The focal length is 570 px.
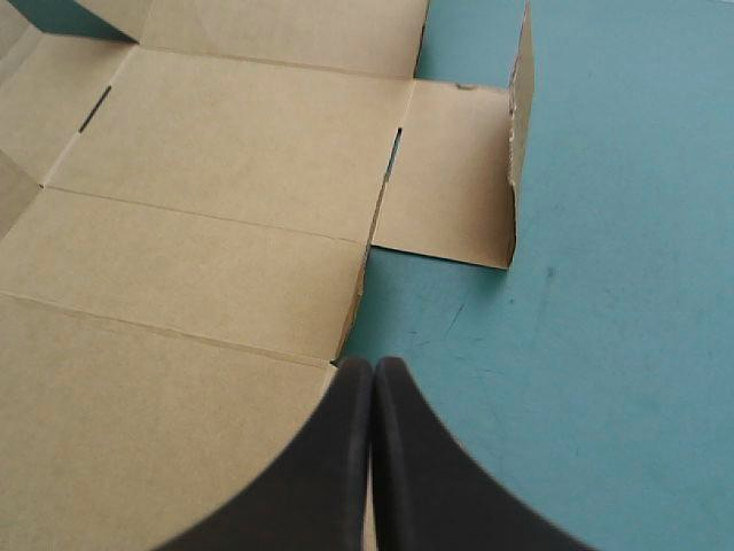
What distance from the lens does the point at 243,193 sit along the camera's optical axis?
45.2 centimetres

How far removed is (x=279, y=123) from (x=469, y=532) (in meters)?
0.456

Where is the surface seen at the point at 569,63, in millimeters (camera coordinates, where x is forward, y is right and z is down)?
(510, 182, -166)

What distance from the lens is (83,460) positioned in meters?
0.351

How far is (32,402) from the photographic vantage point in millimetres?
372

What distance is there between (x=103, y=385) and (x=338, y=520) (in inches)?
14.17

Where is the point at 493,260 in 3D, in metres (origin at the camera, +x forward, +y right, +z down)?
(0.411, 0.093, 0.008)

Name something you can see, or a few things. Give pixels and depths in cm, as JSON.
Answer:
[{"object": "box", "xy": [228, 161], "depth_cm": 47.0}]

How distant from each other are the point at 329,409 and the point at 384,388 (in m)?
0.012

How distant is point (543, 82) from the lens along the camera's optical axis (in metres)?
0.500

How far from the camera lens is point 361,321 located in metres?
0.391

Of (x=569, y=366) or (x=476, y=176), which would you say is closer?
(x=569, y=366)

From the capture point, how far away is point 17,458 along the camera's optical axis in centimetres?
35.3

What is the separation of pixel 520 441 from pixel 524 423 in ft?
0.038

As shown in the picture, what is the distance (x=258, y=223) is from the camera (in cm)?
43.7

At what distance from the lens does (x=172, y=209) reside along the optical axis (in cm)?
44.7

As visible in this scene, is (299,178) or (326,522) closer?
(326,522)

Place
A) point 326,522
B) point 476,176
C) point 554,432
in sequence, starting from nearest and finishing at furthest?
point 326,522 → point 554,432 → point 476,176
